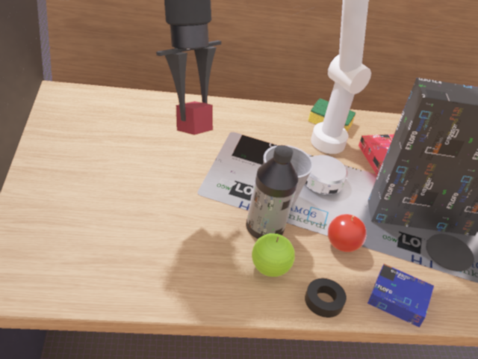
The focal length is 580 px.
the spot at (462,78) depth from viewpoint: 61 inches
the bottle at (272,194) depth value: 37 inches
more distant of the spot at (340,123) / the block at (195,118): the spot at (340,123)
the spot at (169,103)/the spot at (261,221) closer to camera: the spot at (261,221)
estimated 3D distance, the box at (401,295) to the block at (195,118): 17 inches
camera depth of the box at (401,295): 37 inches
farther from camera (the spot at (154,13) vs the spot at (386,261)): the spot at (154,13)
